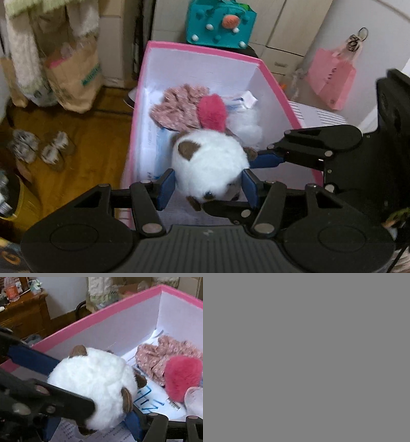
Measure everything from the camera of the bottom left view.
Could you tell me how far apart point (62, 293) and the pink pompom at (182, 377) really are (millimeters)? Roughly 1288 mm in a straight line.
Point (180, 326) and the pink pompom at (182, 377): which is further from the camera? It's point (180, 326).
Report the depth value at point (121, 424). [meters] Approximately 0.221 m.
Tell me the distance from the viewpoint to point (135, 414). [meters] Roughly 0.122 m from the viewpoint.
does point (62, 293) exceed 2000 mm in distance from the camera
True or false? False
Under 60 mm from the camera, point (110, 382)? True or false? False
